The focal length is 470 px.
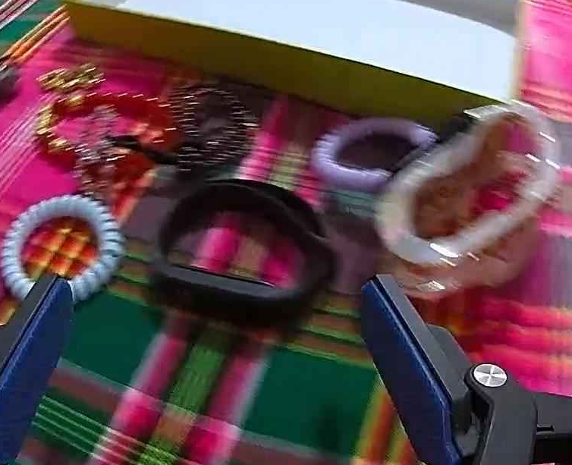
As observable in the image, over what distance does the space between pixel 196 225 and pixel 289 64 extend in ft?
0.295

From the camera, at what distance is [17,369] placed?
0.075 m

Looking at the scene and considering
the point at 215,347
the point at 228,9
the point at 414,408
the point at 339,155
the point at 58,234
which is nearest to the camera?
the point at 414,408

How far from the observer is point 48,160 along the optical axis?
20.8cm

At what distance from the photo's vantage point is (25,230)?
17.5 centimetres

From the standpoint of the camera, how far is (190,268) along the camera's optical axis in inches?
6.08

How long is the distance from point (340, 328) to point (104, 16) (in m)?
0.222

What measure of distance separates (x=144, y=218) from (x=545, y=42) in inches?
10.89

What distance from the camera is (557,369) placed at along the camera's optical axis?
5.67 inches

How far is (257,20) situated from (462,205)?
0.591ft

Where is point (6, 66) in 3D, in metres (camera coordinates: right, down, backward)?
(-0.168, -0.097, -0.232)

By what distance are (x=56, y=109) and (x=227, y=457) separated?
0.643 feet

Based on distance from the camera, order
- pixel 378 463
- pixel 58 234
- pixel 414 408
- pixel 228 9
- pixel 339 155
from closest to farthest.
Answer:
pixel 414 408 < pixel 378 463 < pixel 58 234 < pixel 339 155 < pixel 228 9

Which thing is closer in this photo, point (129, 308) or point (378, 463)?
point (378, 463)

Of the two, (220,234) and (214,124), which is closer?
(220,234)

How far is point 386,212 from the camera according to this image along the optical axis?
0.149 meters

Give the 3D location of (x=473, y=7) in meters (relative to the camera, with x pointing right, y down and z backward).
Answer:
(0.134, -0.145, -0.274)

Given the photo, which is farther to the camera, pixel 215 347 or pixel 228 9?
pixel 228 9

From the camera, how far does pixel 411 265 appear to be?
0.466 ft

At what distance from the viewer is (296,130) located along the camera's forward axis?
0.217m

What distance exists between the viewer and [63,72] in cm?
24.7

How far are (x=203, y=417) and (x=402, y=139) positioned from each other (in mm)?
145

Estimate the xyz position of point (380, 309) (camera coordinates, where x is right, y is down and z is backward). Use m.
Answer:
(0.022, 0.018, -0.108)
